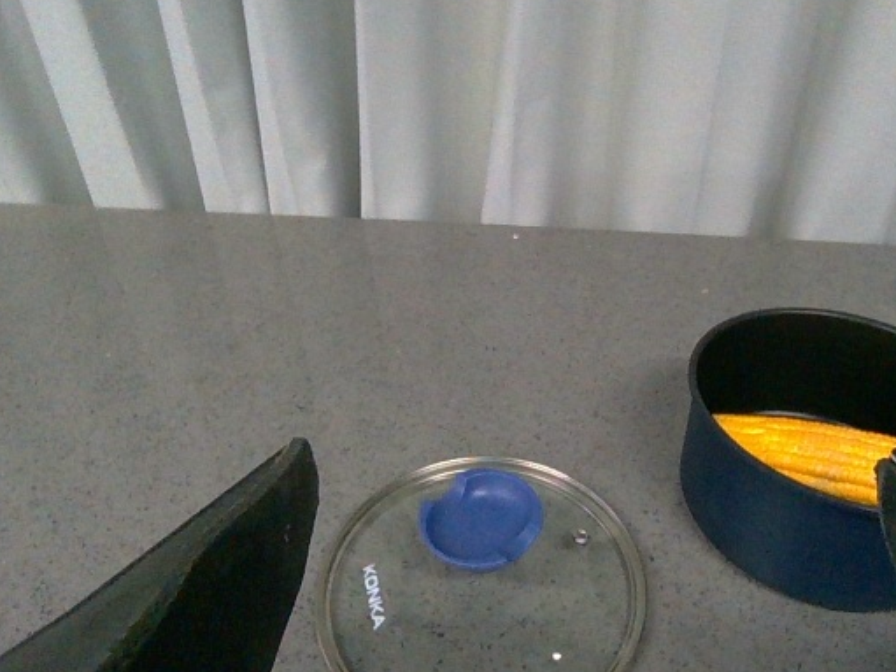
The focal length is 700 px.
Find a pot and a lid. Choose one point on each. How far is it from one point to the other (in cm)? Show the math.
Pot: pixel (791, 521), depth: about 32.7 cm
Lid: pixel (483, 593), depth: about 35.5 cm
Offset across the image: about 15.3 cm
Depth offset = 35.5 - 32.7 = 2.8 cm
Distance = sqrt(offset across the image^2 + depth offset^2) = sqrt(15.3^2 + 2.8^2) = 15.6 cm
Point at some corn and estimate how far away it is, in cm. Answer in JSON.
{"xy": [828, 453], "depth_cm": 37.4}
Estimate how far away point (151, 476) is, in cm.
42.3
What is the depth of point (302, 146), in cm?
71.3
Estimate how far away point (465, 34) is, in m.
0.666
